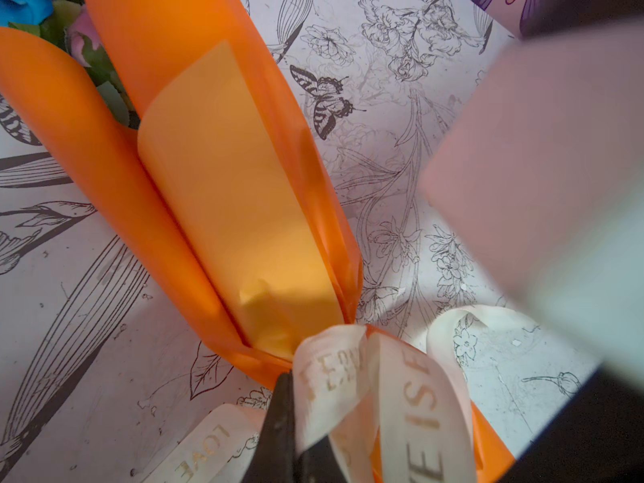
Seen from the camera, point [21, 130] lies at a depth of 17.4 cm.
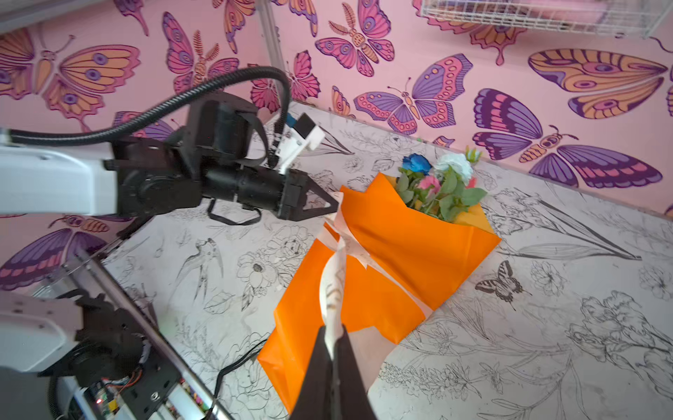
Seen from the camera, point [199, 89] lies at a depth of 20.3 cm.
